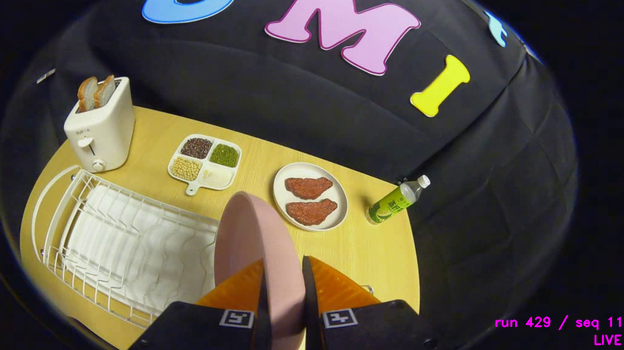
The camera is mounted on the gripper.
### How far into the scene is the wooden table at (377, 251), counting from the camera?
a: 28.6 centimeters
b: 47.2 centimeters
b

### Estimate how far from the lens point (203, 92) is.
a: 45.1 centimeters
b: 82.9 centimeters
a

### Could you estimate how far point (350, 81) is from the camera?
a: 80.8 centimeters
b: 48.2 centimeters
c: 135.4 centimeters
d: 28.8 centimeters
b

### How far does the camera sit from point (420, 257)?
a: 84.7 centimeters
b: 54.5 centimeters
a

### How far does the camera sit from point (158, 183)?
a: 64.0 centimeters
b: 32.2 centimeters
b

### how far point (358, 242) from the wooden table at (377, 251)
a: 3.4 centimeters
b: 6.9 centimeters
b

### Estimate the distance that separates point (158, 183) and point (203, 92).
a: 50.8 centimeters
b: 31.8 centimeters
b

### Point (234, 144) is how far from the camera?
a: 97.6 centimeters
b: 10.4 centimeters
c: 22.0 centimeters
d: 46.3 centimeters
d

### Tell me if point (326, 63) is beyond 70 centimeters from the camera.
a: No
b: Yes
a

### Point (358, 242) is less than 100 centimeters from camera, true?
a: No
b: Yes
b

